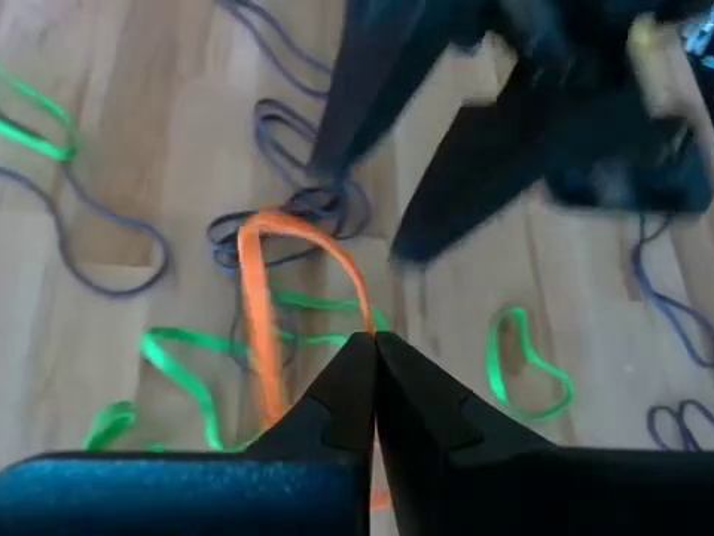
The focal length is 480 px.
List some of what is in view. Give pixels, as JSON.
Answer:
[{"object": "orange rubber band", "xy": [286, 298]}]

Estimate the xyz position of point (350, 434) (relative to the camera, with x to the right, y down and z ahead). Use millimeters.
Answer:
(-1, 21, 61)

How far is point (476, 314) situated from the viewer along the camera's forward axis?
278 mm

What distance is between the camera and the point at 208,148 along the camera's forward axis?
0.255 m

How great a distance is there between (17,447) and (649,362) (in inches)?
13.53

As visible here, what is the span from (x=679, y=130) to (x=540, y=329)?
0.160 metres

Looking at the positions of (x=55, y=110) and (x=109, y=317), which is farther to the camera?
(x=55, y=110)

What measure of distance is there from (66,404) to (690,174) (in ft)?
0.789

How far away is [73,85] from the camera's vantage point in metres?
0.240

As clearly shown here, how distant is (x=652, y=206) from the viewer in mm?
176

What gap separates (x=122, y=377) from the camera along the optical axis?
20.0 cm

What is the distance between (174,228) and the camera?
23.2 cm

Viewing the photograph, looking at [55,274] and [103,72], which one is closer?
[55,274]

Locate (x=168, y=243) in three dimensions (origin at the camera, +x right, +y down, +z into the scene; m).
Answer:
(-0.091, -0.012, 0.228)

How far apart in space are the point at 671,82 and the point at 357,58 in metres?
0.445

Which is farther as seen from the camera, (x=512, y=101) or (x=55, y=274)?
(x=55, y=274)

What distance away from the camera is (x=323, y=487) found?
0.035m

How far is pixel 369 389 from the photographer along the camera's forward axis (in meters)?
0.076
